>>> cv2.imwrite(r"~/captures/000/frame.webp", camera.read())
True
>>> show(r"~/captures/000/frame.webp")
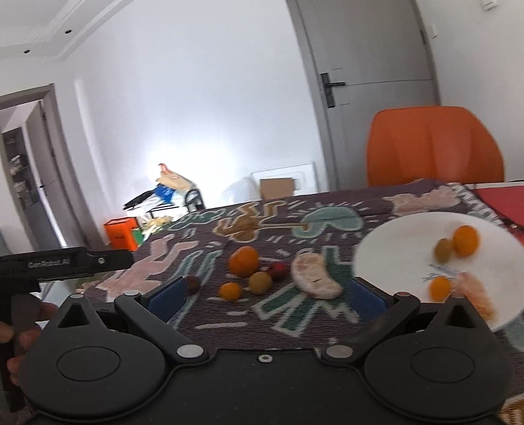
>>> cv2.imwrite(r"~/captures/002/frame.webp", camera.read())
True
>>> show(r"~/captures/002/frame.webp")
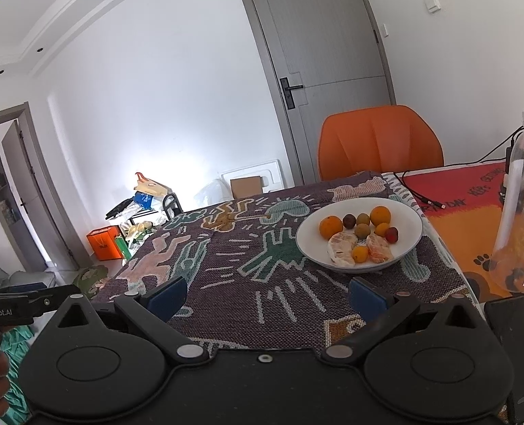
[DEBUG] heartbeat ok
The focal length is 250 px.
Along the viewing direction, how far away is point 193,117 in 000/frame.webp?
179.3 cm.
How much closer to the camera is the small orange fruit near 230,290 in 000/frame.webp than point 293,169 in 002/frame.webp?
160.1 cm.
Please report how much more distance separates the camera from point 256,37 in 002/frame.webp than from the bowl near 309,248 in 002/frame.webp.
110.5 cm.
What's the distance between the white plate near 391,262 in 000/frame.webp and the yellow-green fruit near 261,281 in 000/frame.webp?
15.4 cm.
